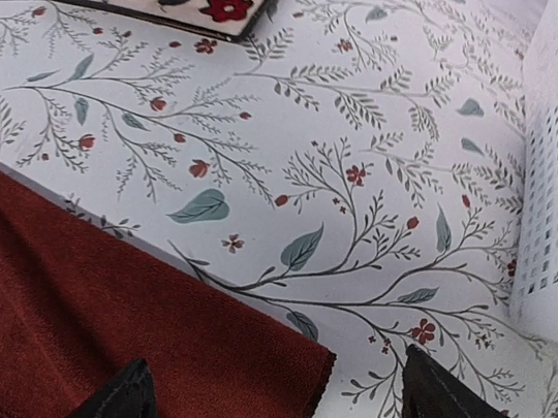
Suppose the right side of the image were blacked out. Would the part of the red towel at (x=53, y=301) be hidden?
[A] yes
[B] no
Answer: [B]
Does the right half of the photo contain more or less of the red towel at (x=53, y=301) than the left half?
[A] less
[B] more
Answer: [A]
